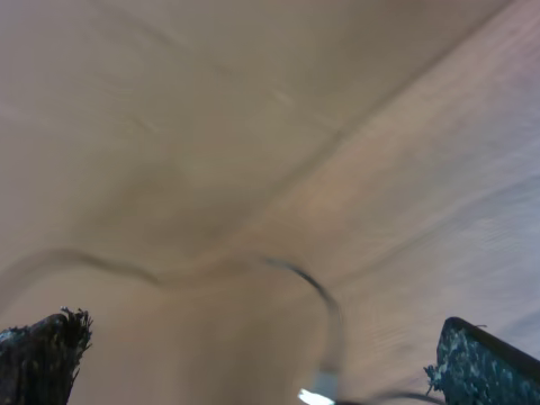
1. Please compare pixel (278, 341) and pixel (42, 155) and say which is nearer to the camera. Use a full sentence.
Looking at pixel (278, 341) and pixel (42, 155), the camera sits closer to pixel (42, 155).
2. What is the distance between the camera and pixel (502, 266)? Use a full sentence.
In this image, the depth of pixel (502, 266) is roughly 32.9 cm.
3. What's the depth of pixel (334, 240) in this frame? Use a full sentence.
The range from the camera to pixel (334, 240) is 46.4 cm.
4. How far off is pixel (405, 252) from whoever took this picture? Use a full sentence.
Relative to the camera, pixel (405, 252) sits at a depth of 39.6 cm.
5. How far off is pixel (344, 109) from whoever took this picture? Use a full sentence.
The distance from the camera to pixel (344, 109) is 43.1 cm.
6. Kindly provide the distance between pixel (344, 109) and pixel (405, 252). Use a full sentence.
The straight-line distance between pixel (344, 109) and pixel (405, 252) is 17.7 cm.
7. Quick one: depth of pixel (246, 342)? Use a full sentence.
The camera sees pixel (246, 342) at a depth of 54.9 cm.
